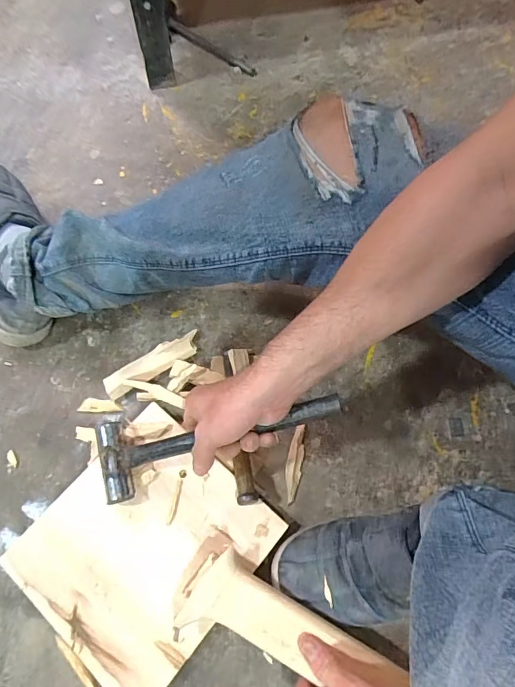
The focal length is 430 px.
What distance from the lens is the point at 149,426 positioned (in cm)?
53.4

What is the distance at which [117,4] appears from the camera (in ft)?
3.46

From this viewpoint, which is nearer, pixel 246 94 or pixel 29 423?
pixel 29 423

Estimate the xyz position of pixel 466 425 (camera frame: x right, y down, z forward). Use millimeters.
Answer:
(277, 108, 566)

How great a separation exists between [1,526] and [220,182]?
0.48 meters

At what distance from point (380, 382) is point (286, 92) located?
62.8 centimetres

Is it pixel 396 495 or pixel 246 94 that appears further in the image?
pixel 246 94

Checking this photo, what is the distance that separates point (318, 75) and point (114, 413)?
78.3cm

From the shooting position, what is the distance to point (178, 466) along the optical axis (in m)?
0.52

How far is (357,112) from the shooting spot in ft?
1.35

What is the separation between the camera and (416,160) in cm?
38.9

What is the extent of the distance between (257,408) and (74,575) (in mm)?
293

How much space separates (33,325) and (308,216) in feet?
1.29

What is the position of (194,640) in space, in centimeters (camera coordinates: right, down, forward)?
(-6.6, 31.1, 44.9)

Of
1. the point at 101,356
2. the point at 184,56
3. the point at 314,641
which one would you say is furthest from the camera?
the point at 184,56

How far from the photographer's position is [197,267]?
1.572 ft

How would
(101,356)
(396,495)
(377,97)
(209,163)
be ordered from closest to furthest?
1. (396,495)
2. (101,356)
3. (209,163)
4. (377,97)

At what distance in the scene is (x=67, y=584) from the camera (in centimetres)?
46.8

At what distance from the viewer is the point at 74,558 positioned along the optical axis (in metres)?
0.48

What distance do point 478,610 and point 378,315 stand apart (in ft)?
0.67

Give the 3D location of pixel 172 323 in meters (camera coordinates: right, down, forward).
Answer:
(-0.124, -0.030, 0.625)

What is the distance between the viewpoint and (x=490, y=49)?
86.6cm

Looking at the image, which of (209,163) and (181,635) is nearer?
(181,635)
